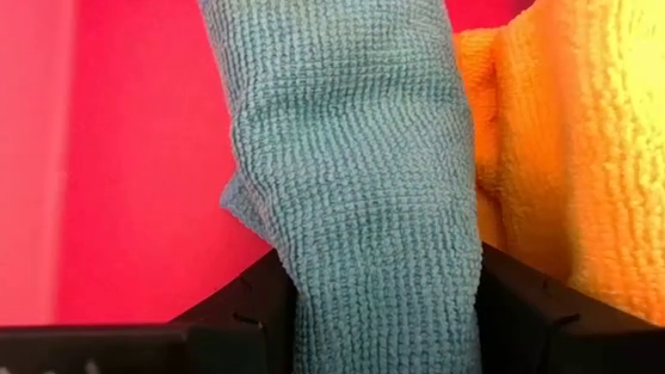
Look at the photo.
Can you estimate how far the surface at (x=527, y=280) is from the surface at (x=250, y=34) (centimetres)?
about 7 cm
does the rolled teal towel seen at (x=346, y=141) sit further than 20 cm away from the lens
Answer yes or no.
no
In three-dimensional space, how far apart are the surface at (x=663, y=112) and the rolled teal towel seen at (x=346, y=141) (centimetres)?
about 5 cm
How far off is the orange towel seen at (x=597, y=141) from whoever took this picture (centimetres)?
about 7 cm
